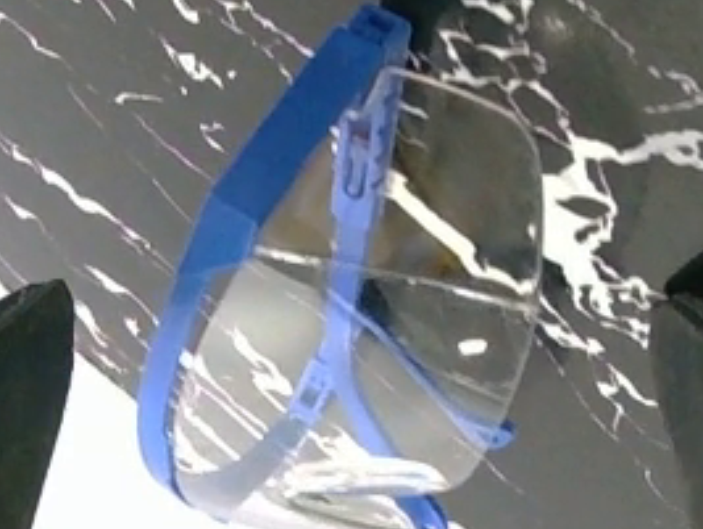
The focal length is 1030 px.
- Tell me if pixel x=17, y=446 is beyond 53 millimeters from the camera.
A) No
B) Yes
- B) Yes
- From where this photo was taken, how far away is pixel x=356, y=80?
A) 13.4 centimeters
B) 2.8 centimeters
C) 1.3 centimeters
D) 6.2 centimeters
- A) 13.4 centimeters
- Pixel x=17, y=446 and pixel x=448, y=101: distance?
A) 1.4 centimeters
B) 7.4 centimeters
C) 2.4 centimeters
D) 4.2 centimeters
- B) 7.4 centimeters
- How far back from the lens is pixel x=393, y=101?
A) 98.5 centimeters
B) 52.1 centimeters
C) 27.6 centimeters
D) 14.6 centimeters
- D) 14.6 centimeters
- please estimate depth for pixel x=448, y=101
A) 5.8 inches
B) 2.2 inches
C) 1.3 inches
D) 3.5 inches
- A) 5.8 inches
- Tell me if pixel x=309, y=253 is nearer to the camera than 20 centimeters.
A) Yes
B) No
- A) Yes
